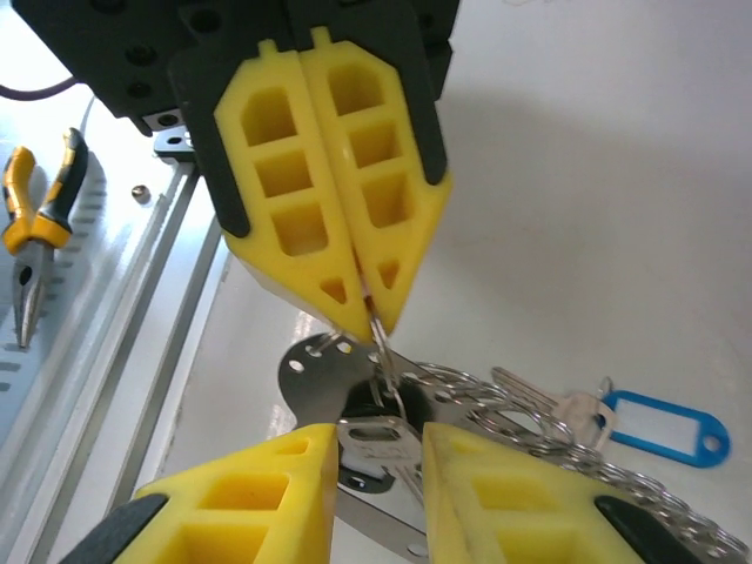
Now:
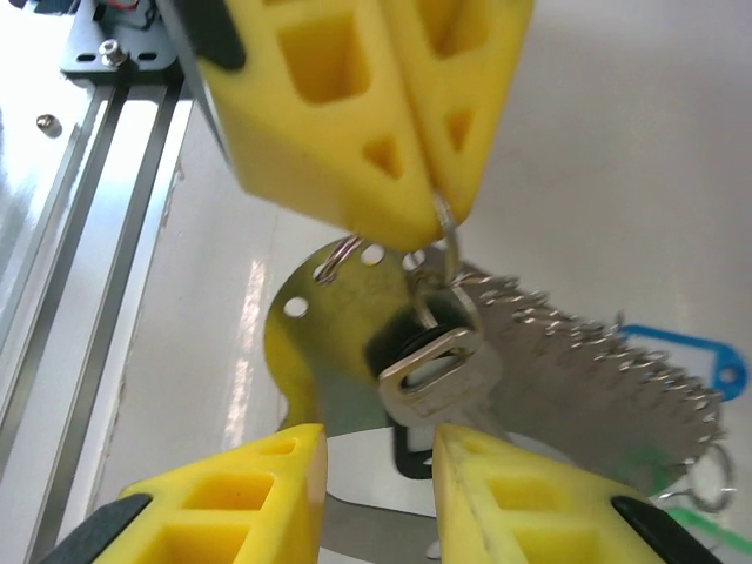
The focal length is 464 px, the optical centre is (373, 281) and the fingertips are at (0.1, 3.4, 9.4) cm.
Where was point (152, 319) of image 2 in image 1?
[207, 358]
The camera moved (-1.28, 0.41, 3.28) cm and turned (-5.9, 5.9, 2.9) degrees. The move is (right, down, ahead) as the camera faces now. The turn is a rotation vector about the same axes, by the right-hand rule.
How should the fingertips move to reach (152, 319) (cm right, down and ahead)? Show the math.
Match in image 1: (207, 358)
Lens distortion: small
With the camera's turn undone = (207, 358) rotated by (5.9, -5.9, -2.9) degrees = (157, 322)
Disparity in x = 157 - 152 = 5 px, too small to triangulate
Depth by eye ≈ 19.8 cm
Right of the camera = (x - centre x) × depth / focal length = (152 - 373) × 19.8 / 464 = -9.4 cm
Down from the camera = (y - centre y) × depth / focal length = (319 - 281) × 19.8 / 464 = 1.6 cm
Offset = (right, down, depth) - fingertips = (-9.4, 1.6, 19.8) - (0.1, 3.4, 9.4) = (-9.5, -1.8, 10.4) cm
Would the fingertips close on that exact spot? no
